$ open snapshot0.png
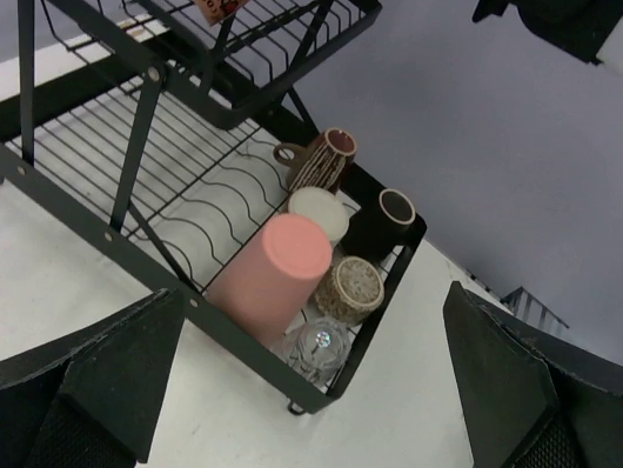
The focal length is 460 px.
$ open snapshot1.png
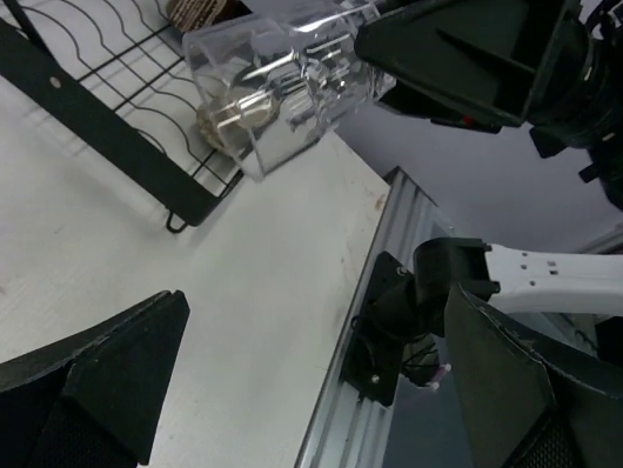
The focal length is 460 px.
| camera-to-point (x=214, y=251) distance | 45.2 cm |
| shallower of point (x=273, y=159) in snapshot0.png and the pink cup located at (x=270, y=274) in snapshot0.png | the pink cup located at (x=270, y=274) in snapshot0.png |
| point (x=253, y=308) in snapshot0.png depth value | 38.7 cm |
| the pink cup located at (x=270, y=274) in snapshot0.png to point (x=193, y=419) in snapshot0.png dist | 16.2 cm |
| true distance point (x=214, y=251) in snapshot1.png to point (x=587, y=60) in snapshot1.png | 34.0 cm |
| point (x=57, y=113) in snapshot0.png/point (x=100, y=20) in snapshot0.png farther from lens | point (x=57, y=113) in snapshot0.png |
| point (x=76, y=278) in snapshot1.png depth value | 35.8 cm |
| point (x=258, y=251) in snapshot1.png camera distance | 48.7 cm |
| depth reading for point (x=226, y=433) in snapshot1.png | 37.3 cm |
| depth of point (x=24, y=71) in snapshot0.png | 33.4 cm |
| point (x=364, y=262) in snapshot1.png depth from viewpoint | 59.2 cm |
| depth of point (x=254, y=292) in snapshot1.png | 45.8 cm |
